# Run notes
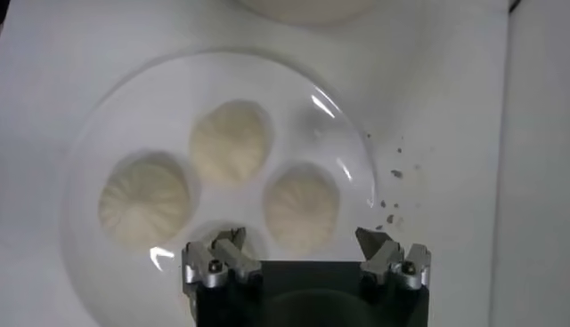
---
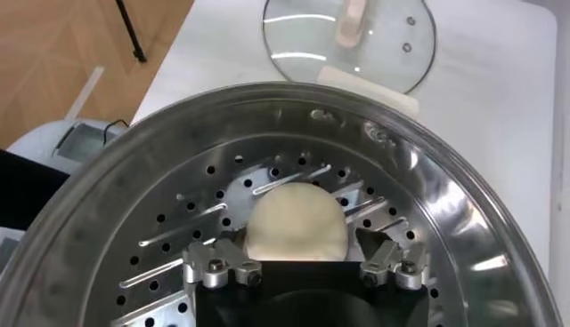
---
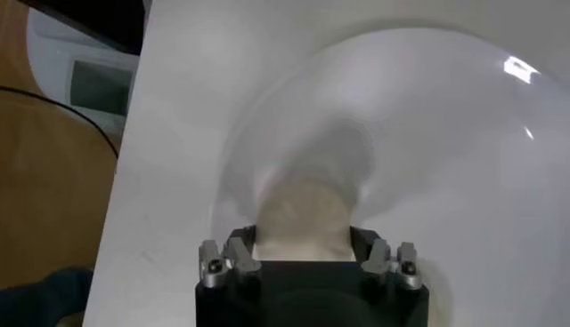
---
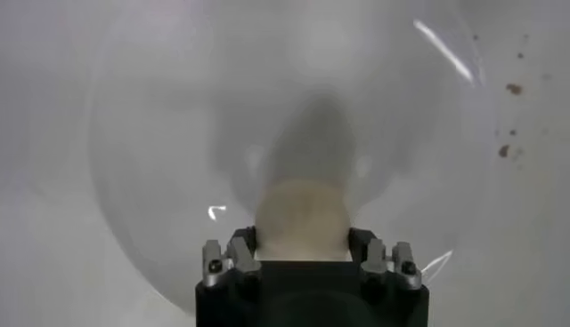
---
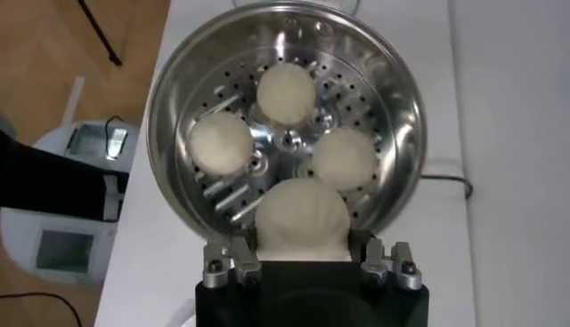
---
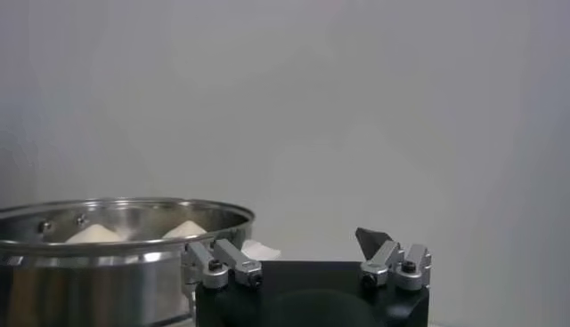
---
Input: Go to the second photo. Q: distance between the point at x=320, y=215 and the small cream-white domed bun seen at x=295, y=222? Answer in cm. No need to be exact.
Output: 2 centimetres
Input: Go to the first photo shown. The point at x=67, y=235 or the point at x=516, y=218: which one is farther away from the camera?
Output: It's the point at x=516, y=218.
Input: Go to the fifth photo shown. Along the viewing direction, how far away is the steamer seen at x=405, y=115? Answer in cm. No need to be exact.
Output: Approximately 33 centimetres.
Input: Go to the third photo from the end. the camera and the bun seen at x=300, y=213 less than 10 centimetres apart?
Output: no
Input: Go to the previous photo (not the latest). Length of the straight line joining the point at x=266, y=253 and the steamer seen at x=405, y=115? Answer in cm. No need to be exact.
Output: Around 22 centimetres.
